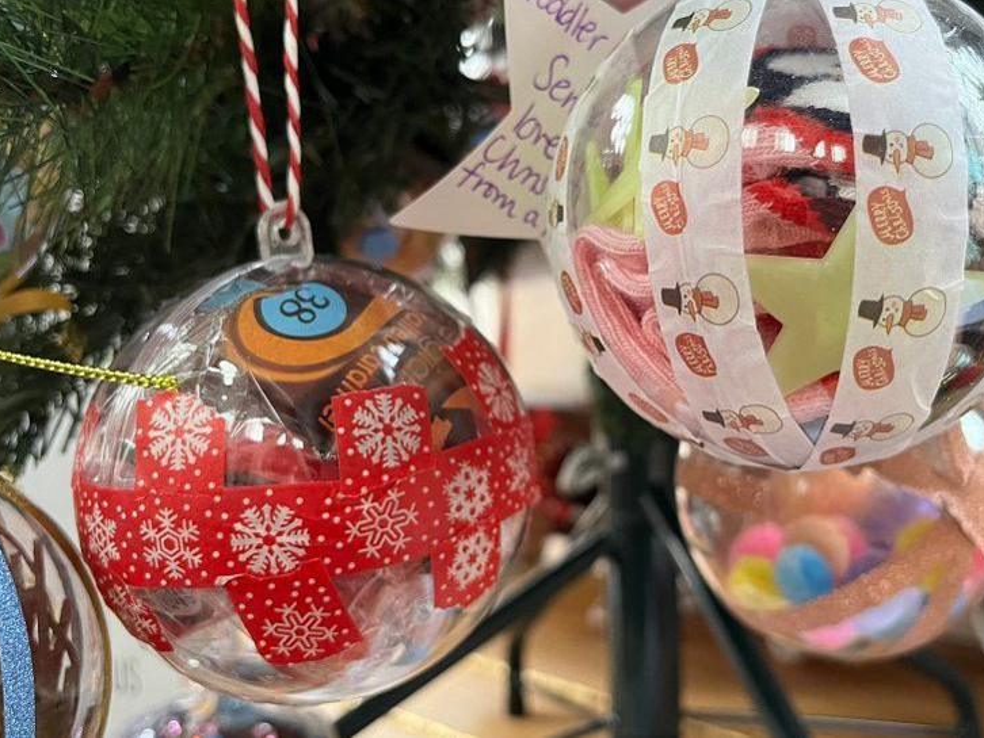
(1) Give me the depth of point (481, 447).
(A) 12.9 cm (B) 30.8 cm (C) 8.3 cm (D) 19.9 cm
Solution: (B) 30.8 cm
(2) How far off is the red snowflake washi tape at (309, 517) from whoever took this picture?
(A) 15.7 cm (B) 8.6 cm (C) 52.8 cm (D) 28.8 cm
Solution: (D) 28.8 cm
(3) Please tell me the depth of the yellow foam star at (807, 309) as seen from the camera.
(A) 13.3 cm (B) 6.6 cm (C) 26.9 cm
Solution: (C) 26.9 cm
(4) What's the depth of point (381, 378) in this frame?
(A) 65.1 cm (B) 307.8 cm (C) 30.0 cm (D) 141.6 cm
Solution: (C) 30.0 cm
(5) How far does the camera sit from point (710, 140)?
(A) 27.0 cm (B) 13.4 cm (C) 19.0 cm (D) 9.4 cm
Solution: (A) 27.0 cm
(6) point (719, 159) further than 20 cm from cam
(A) No (B) Yes
Solution: (B) Yes
